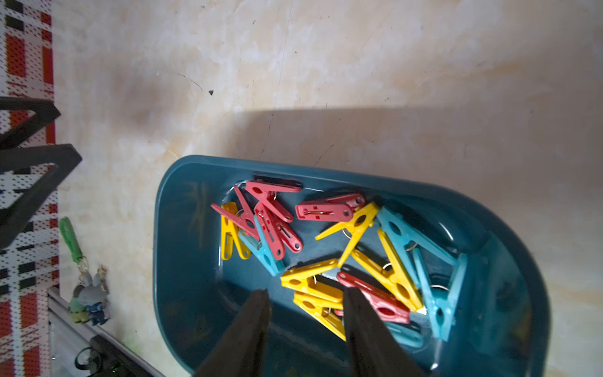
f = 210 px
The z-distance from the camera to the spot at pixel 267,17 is 202 millimeters.
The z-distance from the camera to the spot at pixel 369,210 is 158 millimeters.
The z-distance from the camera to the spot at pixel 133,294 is 321 millimeters.
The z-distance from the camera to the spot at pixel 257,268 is 219 millimeters.
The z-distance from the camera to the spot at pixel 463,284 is 141 millimeters.
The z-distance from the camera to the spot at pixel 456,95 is 144 millimeters.
